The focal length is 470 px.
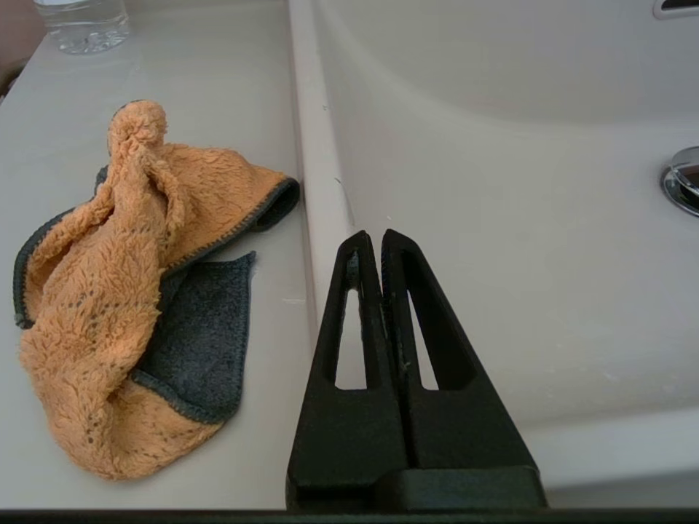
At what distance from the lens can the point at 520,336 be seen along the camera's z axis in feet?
0.84

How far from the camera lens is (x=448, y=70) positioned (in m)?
0.37

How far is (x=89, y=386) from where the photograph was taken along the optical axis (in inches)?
6.42

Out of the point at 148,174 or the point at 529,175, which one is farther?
the point at 529,175

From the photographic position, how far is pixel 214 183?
0.763 ft

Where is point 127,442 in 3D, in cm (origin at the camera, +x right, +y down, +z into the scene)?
(-8.3, 6.7, 17.2)

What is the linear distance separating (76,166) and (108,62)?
0.14 meters

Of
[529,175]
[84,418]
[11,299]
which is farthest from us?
[529,175]

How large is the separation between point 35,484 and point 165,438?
2.12 inches

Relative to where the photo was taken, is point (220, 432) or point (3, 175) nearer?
point (220, 432)

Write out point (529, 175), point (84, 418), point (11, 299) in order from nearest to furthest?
point (84, 418), point (11, 299), point (529, 175)

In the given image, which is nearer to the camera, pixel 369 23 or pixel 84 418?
pixel 84 418

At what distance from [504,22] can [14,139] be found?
0.36 m

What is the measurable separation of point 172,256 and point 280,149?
0.13 metres

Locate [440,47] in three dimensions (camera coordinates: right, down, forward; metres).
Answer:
(0.068, -0.161, 0.358)

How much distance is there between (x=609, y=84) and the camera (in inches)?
15.03

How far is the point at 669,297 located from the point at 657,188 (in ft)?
0.33

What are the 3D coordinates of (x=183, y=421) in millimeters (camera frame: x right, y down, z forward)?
(-65, 62, 181)

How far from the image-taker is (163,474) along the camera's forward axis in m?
0.18

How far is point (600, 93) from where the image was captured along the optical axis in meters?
0.38

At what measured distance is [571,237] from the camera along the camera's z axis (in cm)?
30.6

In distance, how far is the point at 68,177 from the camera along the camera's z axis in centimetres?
29.2
